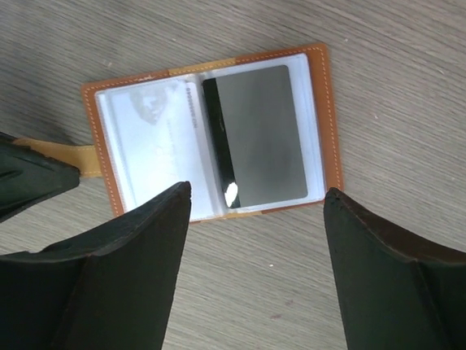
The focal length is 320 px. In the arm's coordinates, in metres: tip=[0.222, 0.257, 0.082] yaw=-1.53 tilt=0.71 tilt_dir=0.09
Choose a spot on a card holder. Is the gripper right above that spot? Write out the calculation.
Card holder: at (241, 126)
Spot straight below the gripper: (260, 166)
Error right in the image ≈ -0.012 m
Error up in the image ≈ 0.027 m
Image right, in the arm's axes = (cos(yaw), sin(yaw)) = (cos(-1.53), sin(-1.53)) = (0.041, -0.999)
Image up, in the arm's axes = (-sin(yaw), cos(yaw)) = (0.999, 0.041)
Move = error right × image right + error up × image up = -0.012 × (0.041, -0.999) + 0.027 × (0.999, 0.041) = (0.026, 0.013) m
Target = tip + move = (0.222, 0.257) + (0.026, 0.013) = (0.248, 0.270) m
Length of the move = √(0.026² + 0.013²) = 0.029 m
Lined up (within 0.02 m)? 0.029 ≥ 0.02, so no
